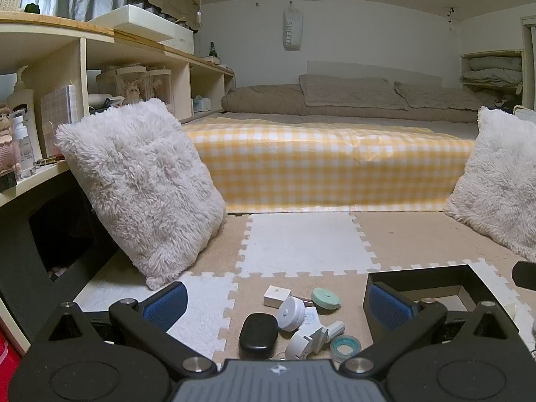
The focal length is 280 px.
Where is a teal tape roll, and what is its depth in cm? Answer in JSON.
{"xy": [343, 346], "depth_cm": 36.0}
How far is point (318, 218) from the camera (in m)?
0.760
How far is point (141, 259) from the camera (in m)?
0.472
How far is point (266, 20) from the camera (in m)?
1.714
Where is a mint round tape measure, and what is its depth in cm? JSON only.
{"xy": [322, 298], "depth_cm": 42.7}
